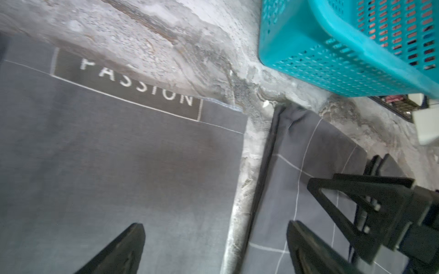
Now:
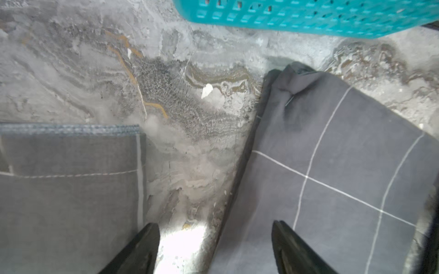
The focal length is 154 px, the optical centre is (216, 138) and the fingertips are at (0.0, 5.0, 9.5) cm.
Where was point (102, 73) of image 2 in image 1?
[216, 80]
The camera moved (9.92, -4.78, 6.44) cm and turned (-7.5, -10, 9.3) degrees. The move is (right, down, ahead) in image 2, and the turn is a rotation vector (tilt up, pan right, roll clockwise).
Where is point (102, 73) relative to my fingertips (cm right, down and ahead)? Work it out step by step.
In image 1: (216, 80)
Lens distortion: small
Corrected for the turn = (216, 80) rotated by (7.5, 10, -9.3) degrees = (232, 54)
Parallax in x = 232 - 102 = 130 px
Pixels from centre = 232 - 216 = 16 px
Depth = (focal length × move right - pixels from centre × move ahead) / parallax = (154 × 9.92 - 16 × 6.44) / 130 = (1527.68 - 103.04) / 130 = 1424.64 / 130 = 11.0 cm
Right of the camera ≈ -8.1 cm
Down from the camera ≈ -4.4 cm
Offset = (right, down, depth) - fingertips = (-8.1, -4.4, 11.0) - (0.0, 5.0, 9.5) = (-8.1, -9.4, 1.5) cm
Would closing now pinch that exact spot? no
